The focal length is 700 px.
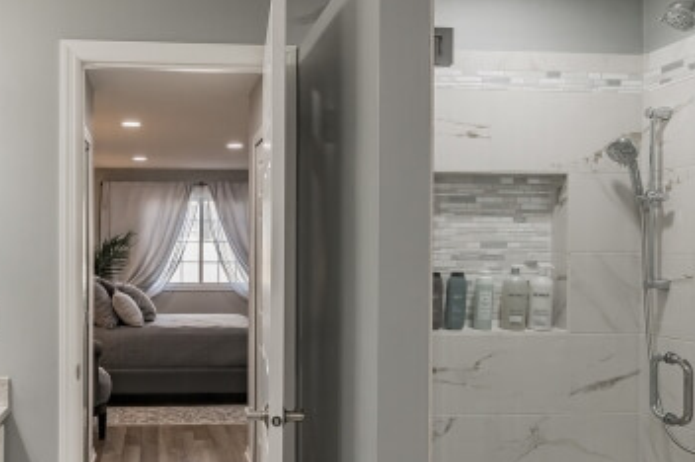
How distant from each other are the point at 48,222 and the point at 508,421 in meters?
1.70

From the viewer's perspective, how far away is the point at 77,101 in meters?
2.44

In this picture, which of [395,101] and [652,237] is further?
[652,237]

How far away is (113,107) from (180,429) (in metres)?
2.60

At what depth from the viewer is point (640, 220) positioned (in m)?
2.38

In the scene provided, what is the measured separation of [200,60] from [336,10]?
618 millimetres

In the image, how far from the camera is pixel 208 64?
2.55m

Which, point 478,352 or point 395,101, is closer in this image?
point 395,101

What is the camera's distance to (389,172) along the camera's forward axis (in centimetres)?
167

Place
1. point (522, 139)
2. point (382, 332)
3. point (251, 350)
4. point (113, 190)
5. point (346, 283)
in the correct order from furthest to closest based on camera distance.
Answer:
point (113, 190) → point (251, 350) → point (522, 139) → point (346, 283) → point (382, 332)

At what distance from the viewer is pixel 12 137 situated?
2.36 metres

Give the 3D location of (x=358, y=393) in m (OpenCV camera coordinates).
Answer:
(0.01, 0.42, 1.84)

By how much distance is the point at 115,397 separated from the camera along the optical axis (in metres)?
6.11

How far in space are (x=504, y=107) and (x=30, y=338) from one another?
1.78m

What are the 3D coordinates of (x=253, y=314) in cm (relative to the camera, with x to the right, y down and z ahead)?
(-64, 55, 453)

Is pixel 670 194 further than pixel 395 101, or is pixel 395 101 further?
pixel 670 194

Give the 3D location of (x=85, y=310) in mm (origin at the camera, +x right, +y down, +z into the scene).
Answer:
(-1182, 360, 2974)

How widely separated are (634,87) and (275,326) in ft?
4.45

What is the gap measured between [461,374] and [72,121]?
62.0 inches

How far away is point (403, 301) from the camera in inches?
66.2

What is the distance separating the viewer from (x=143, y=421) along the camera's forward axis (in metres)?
5.59

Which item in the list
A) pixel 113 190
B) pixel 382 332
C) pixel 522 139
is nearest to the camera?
pixel 382 332

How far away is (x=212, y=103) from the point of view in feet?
17.1
